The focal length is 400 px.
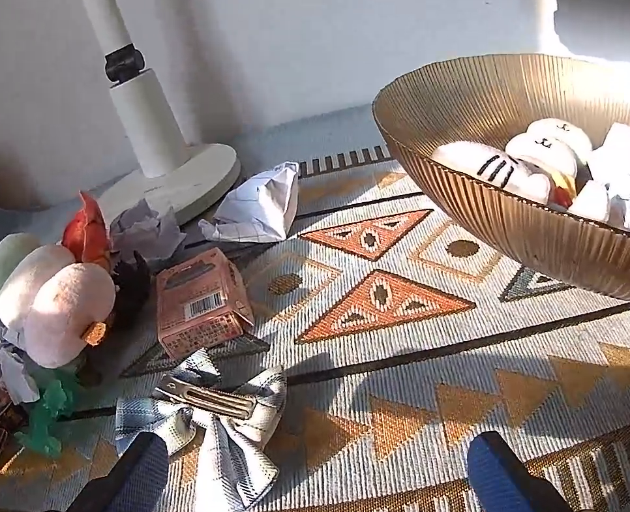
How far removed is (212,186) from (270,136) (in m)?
0.123

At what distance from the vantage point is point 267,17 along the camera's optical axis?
1.125 ft

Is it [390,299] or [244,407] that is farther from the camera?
[390,299]

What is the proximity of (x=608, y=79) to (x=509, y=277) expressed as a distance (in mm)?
223

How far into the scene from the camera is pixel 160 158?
346 mm

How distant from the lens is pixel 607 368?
0.132 meters

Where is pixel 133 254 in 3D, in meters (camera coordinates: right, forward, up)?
(-0.106, 0.219, 0.004)

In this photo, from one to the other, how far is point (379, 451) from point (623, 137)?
23.7cm

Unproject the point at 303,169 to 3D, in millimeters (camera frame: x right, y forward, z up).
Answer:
(-9, 323, 70)

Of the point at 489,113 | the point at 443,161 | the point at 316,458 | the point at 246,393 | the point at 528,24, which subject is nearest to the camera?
the point at 316,458

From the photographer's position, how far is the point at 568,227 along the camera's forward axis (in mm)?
106

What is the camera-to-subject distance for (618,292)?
0.387 feet

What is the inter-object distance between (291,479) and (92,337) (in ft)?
0.325

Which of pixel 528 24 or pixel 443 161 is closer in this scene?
pixel 443 161

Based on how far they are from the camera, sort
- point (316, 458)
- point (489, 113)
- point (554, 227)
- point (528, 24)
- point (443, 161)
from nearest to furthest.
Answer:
point (554, 227), point (316, 458), point (443, 161), point (489, 113), point (528, 24)

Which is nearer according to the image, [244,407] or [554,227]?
[554,227]

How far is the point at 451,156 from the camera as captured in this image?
0.577 ft

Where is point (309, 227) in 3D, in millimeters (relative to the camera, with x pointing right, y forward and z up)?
(-3, 255, 18)

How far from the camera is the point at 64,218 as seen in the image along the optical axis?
0.394 m

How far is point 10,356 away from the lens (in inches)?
6.26

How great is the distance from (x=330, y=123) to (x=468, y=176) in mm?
281

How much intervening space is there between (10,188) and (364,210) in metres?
0.462

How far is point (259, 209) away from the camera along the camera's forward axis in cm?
24.6
